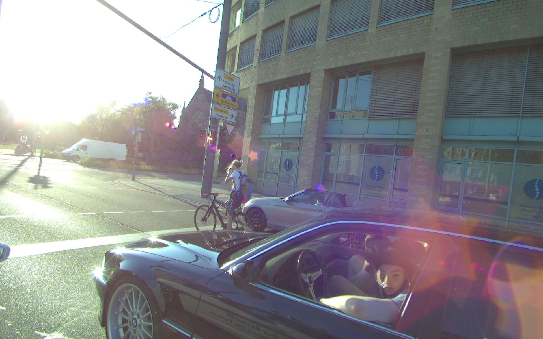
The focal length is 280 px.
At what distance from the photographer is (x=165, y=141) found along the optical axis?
62.3m

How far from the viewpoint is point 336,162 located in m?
14.2

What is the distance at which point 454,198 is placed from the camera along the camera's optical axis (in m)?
10.9

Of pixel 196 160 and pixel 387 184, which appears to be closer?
pixel 387 184

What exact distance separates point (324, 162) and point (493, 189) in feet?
23.4

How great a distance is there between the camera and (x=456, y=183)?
11.0 metres

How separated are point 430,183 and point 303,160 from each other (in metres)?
6.08

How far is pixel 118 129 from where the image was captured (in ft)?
234

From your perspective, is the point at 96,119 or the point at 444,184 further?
the point at 96,119

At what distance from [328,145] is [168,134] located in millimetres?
52661

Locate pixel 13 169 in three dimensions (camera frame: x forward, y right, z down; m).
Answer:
(14.97, -13.92, -0.37)

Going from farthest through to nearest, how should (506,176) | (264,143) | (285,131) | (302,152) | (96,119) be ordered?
(96,119) → (264,143) → (285,131) → (302,152) → (506,176)

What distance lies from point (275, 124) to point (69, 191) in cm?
1129

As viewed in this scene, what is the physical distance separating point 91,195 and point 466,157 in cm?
1618

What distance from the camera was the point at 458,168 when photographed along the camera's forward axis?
10.9m

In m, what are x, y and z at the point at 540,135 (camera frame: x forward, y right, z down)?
(9.60, 9.20, -1.39)

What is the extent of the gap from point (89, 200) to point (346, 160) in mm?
10943

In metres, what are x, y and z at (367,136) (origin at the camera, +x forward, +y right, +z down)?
(12.92, 4.39, -1.79)

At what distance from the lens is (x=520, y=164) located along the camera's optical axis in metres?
9.83

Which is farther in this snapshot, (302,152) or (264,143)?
(264,143)

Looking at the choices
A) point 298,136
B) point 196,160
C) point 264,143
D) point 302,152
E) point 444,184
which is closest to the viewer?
point 444,184

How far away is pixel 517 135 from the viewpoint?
992cm

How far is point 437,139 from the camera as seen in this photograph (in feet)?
35.1
